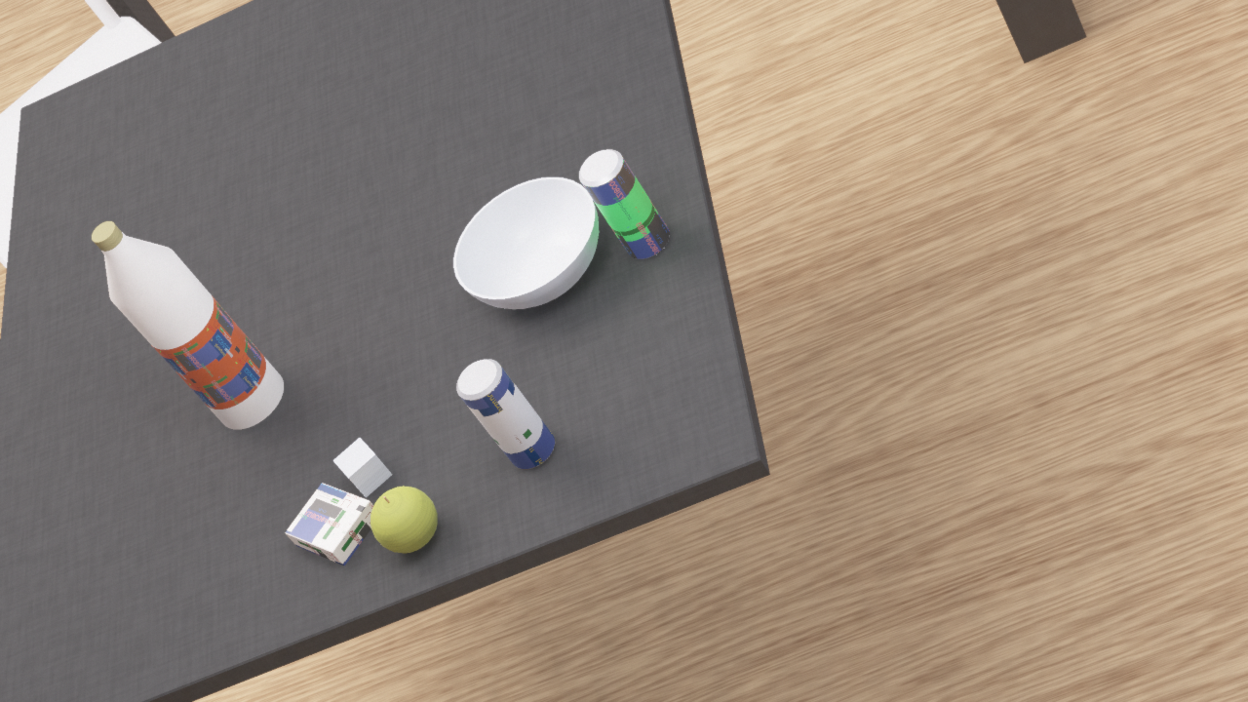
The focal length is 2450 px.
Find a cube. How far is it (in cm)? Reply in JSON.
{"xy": [363, 467], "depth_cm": 267.9}
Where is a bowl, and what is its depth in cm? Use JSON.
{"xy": [528, 244], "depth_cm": 283.5}
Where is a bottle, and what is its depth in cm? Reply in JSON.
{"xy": [188, 329], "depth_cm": 274.3}
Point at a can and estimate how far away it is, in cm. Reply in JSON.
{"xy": [505, 413], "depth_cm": 255.0}
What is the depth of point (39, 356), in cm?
312.3
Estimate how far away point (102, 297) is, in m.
3.142
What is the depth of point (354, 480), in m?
2.680
